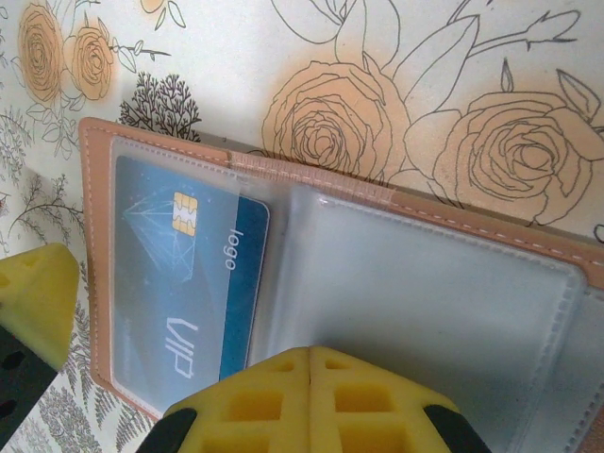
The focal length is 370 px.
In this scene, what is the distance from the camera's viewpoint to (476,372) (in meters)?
0.078

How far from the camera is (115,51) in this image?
129mm

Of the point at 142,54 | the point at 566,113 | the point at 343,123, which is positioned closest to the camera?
the point at 566,113

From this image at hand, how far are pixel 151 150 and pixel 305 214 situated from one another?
0.051m

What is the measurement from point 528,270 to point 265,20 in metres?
0.084

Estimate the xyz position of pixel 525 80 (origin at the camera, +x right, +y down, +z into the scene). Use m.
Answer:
(0.040, -0.027, 0.067)

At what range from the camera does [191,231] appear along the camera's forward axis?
106mm

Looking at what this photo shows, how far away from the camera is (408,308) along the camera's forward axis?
3.27 inches

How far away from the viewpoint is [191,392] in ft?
0.395

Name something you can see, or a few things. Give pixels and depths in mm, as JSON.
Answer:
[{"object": "open card holder", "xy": [444, 293], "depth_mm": 79}]

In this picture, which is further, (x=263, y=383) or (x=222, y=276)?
(x=222, y=276)

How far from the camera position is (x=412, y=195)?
3.10 inches

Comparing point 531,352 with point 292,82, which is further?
point 292,82

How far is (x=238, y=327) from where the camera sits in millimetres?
105

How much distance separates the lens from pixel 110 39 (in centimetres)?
13.0

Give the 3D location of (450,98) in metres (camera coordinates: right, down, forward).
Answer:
(0.029, -0.026, 0.074)

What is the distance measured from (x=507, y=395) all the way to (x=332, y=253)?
0.157ft

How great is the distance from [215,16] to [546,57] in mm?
83
